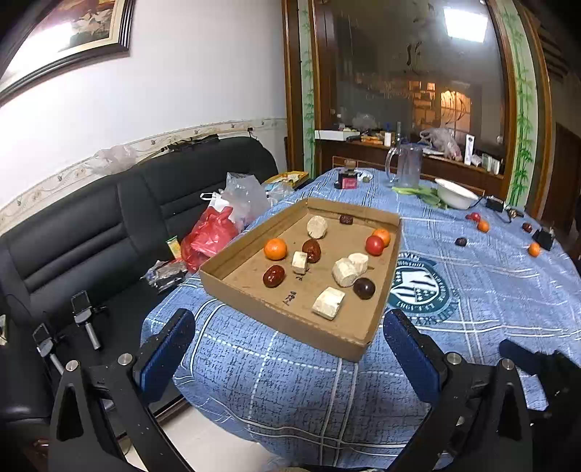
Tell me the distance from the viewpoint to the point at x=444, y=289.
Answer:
10.2 inches
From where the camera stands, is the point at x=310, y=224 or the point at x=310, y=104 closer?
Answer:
the point at x=310, y=224
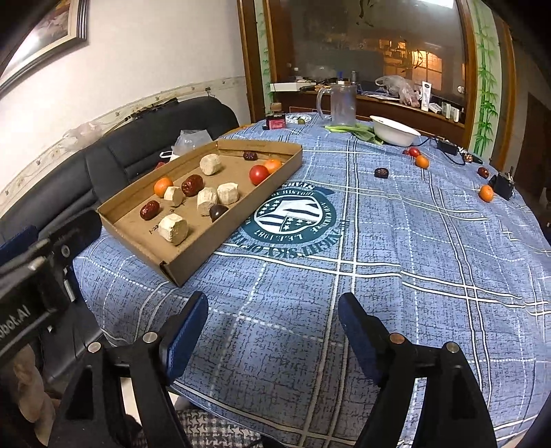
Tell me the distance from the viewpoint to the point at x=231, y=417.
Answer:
4.0 inches
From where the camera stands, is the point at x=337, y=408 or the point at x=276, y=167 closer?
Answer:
the point at x=337, y=408
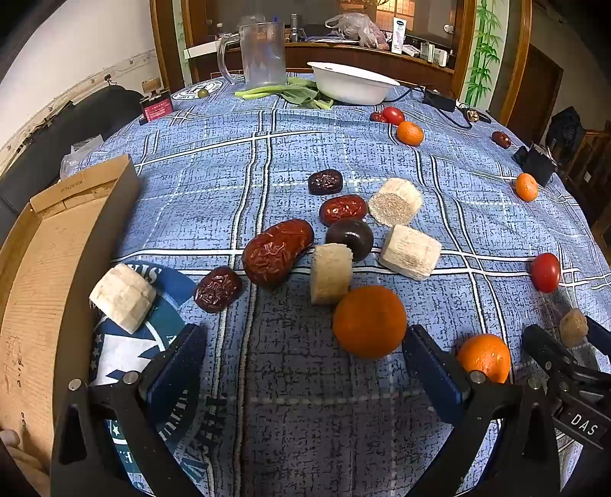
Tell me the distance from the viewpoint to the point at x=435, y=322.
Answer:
4.4 inches
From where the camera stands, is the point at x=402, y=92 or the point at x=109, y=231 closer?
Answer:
the point at x=109, y=231
